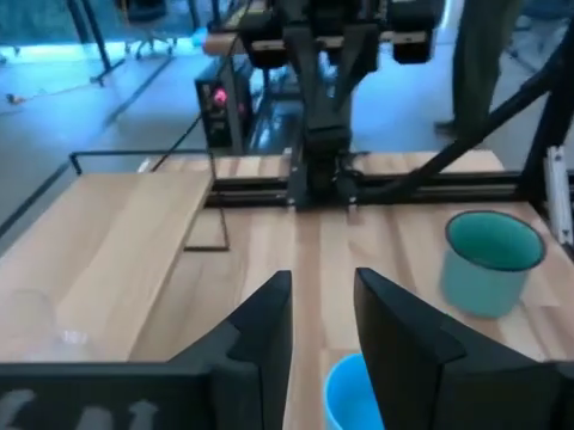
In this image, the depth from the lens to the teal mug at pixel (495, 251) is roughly 50.2 centimetres.
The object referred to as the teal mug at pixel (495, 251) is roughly 13.4 centimetres long.
